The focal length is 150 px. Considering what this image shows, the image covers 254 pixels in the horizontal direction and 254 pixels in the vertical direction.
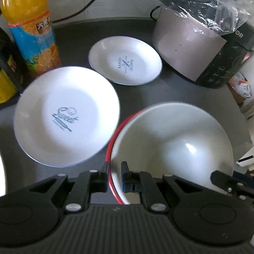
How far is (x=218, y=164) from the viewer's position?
162 millimetres

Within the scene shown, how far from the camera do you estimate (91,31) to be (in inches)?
14.22

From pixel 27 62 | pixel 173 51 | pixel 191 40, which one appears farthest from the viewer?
pixel 173 51

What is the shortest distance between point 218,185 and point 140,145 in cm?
11.0

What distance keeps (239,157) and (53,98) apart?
1.647 feet

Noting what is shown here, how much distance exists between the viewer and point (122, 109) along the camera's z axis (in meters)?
0.301

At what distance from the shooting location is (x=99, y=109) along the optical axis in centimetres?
27.9

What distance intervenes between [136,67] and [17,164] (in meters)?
0.349

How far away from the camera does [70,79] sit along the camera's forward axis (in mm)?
280

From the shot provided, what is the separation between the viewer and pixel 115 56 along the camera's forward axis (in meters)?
0.347

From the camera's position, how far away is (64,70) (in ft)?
0.891

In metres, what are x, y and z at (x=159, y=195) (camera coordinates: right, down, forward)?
(0.018, 0.036, 0.069)

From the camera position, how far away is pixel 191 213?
52 mm

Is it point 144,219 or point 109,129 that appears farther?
point 109,129

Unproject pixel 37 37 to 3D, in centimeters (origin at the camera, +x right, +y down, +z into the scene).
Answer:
(-15.0, -15.7, 18.0)

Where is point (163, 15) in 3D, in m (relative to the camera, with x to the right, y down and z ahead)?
(0.093, -0.269, 0.266)

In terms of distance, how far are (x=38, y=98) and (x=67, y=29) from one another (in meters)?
0.238

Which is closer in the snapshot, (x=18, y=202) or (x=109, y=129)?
(x=18, y=202)

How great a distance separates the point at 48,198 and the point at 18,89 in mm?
270

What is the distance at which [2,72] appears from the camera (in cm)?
18.2

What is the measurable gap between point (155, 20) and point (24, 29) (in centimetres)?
41.5

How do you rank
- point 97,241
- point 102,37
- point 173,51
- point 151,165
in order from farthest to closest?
point 102,37
point 173,51
point 151,165
point 97,241

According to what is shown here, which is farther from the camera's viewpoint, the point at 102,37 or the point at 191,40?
the point at 102,37
